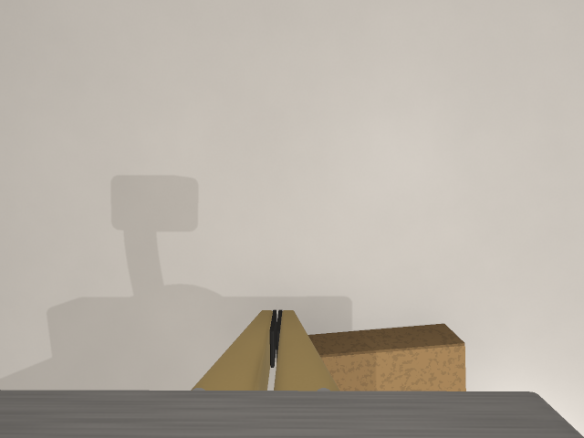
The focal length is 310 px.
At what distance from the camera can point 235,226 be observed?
6.43 inches

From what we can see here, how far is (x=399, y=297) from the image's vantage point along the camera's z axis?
0.550 ft

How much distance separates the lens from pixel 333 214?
0.16 m

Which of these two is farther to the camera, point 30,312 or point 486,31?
point 30,312

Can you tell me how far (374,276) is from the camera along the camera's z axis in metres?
0.17

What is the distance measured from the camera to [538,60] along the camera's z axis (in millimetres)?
152

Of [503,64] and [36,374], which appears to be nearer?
[503,64]

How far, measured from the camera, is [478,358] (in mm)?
172

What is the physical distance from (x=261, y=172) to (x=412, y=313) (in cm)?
11.3

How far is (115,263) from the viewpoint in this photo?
0.17 m

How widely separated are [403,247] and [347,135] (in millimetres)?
66

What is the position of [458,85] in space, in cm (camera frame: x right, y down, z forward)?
(8.3, -6.7, 15.3)

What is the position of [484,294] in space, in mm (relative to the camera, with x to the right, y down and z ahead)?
(105, 41, 167)

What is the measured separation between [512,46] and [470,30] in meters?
0.02

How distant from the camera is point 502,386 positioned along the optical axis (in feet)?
0.57

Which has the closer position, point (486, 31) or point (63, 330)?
point (486, 31)

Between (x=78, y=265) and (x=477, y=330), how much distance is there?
8.74 inches
